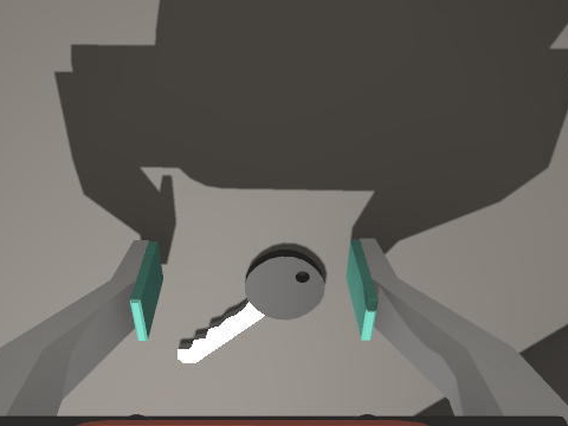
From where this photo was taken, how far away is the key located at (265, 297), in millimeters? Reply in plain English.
Along the camera's viewing axis, the key located at (265, 297) is 135 mm out.

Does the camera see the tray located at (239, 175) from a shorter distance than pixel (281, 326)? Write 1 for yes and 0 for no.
1

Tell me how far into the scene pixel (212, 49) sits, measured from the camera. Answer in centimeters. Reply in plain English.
Pixel (212, 49) lies at roughly 10 cm from the camera.

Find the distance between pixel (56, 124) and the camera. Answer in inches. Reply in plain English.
Relative to the camera, pixel (56, 124) sits at a depth of 4 in.

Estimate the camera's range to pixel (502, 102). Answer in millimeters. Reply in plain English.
The distance from the camera to pixel (502, 102) is 113 mm.

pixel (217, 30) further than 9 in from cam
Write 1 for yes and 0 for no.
0

